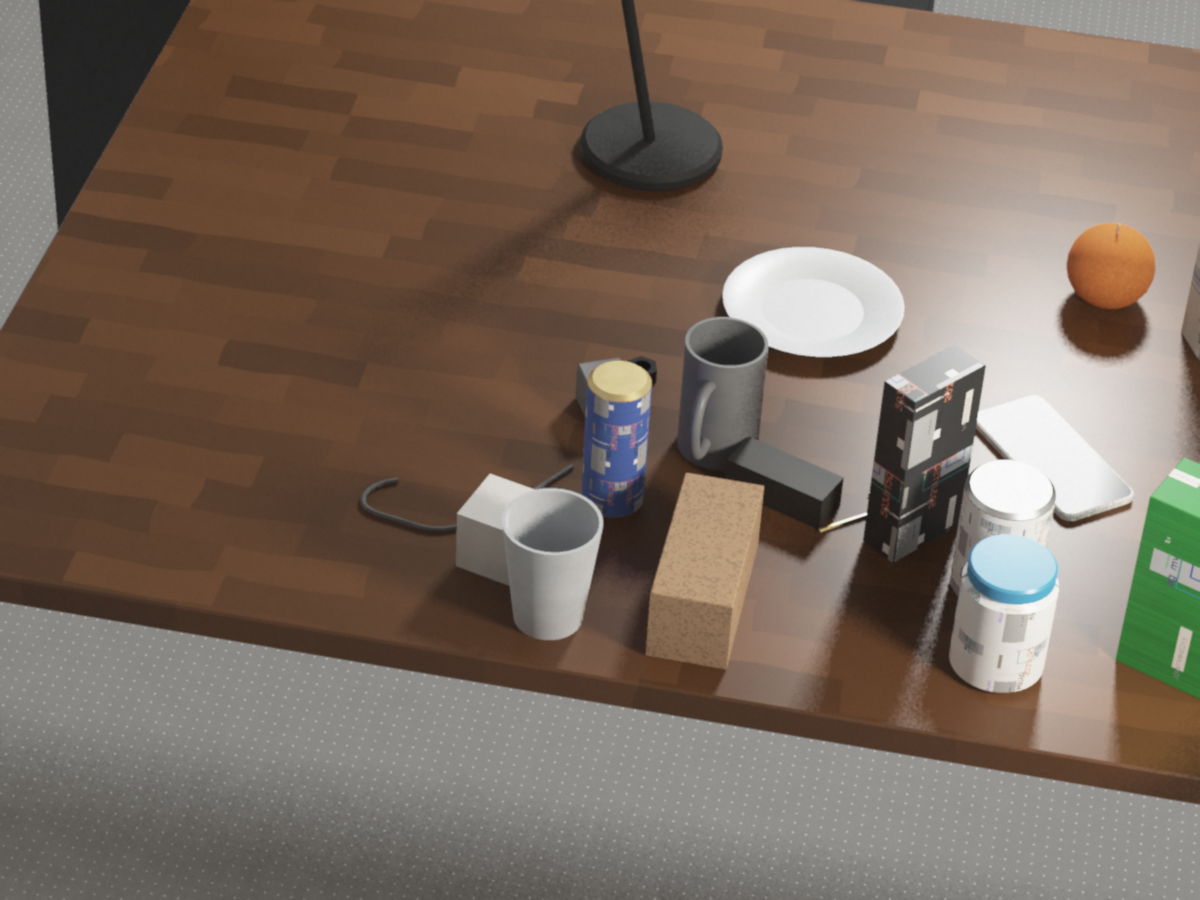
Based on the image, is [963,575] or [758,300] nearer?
[963,575]

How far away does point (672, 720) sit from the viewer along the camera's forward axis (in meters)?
3.673

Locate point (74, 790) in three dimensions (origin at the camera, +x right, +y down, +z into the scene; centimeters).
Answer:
(-61.2, 39.7, 353.9)

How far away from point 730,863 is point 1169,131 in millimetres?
1000

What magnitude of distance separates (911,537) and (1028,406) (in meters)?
0.229

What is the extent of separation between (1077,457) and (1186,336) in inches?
8.81

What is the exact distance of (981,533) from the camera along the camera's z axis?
245.1 centimetres

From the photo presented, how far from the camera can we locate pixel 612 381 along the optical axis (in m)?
2.500

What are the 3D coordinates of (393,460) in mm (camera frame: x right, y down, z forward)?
(-178, 9, 2618)

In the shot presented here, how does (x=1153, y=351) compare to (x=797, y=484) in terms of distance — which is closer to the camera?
(x=797, y=484)

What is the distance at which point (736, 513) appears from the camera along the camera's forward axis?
2.479 meters

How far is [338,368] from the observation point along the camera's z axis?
2.712m

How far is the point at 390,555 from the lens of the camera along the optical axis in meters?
2.523

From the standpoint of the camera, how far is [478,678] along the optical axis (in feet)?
8.035

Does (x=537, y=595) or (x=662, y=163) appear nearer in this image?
(x=537, y=595)

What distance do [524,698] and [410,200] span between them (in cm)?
94.8

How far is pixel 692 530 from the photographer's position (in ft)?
8.072
